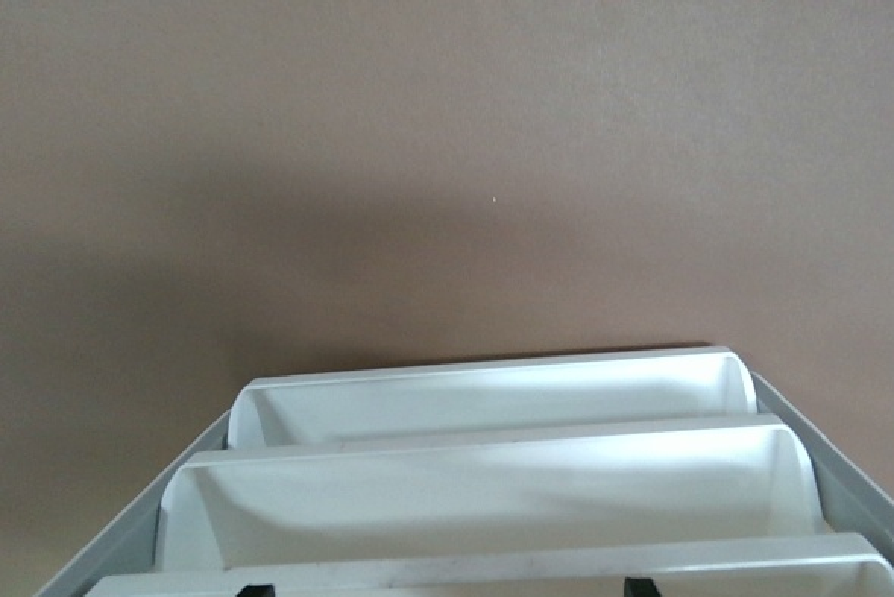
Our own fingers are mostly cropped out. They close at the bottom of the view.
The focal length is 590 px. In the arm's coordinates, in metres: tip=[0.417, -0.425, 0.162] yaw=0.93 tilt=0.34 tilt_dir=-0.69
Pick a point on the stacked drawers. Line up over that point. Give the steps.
Stacked drawers: pixel (487, 502)
Going straight down, the gripper lands at: (468, 432)
Error right in the picture ~ 0.007 m
Error up in the picture ~ -0.028 m
Picture right, in the arm's axes = (cos(yaw), sin(yaw)) = (cos(0.93), sin(0.93)) = (0.598, 0.802)
Picture up, in the arm's axes = (-sin(yaw), cos(yaw)) = (-0.802, 0.598)
Move = error right * picture right + error up * picture up = 0.007 * (0.598, 0.802) + (-0.028) * (-0.802, 0.598) = (0.027, -0.011) m
Target = tip + move = (0.417, -0.425) + (0.027, -0.011) = (0.444, -0.436) m
Length of the move = sqrt(0.027**2 + (-0.011)**2) = 0.029 m
Lined up already (within 0.02 m)? 0.029 >= 0.02, so no
